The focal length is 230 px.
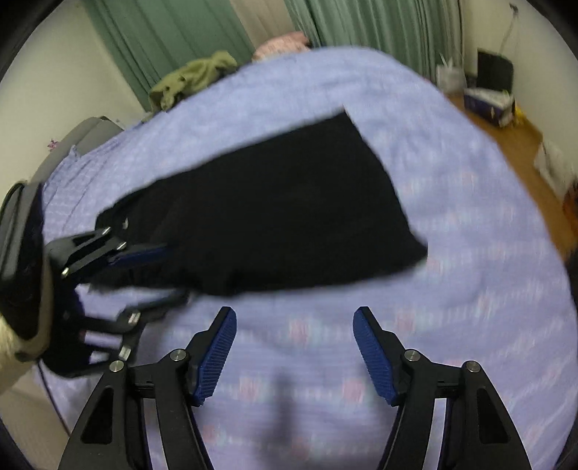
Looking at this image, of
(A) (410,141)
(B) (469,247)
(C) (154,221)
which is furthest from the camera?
(C) (154,221)

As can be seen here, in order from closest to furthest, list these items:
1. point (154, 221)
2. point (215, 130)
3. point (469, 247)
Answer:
point (469, 247)
point (154, 221)
point (215, 130)

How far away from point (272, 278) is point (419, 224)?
158 millimetres

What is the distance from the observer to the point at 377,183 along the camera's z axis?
0.800 feet

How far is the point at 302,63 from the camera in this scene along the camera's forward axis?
0.738m

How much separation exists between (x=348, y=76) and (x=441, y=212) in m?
0.511

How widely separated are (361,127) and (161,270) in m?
0.362

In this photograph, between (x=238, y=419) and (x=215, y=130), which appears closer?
(x=238, y=419)

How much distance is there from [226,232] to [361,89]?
1.500ft

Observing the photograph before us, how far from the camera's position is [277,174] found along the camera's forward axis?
0.292 metres

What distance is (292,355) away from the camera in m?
0.167

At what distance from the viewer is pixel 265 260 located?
0.213m

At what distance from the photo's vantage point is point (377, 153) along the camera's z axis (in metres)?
0.284

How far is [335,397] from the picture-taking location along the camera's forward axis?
5.43 inches

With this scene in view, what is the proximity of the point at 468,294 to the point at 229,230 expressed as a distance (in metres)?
0.259

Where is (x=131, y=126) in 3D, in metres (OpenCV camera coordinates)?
(-1.145, -0.808, 1.219)

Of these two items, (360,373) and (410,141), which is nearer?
(360,373)

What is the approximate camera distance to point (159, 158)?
19.26 inches

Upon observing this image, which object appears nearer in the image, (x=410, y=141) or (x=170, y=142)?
(x=410, y=141)

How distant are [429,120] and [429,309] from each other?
346 millimetres

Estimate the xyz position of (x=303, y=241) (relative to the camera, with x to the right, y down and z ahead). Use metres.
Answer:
(0.014, 0.006, 0.218)

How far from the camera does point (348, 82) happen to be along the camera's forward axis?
0.474m

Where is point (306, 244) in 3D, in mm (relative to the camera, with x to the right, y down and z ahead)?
(17, 9, 215)
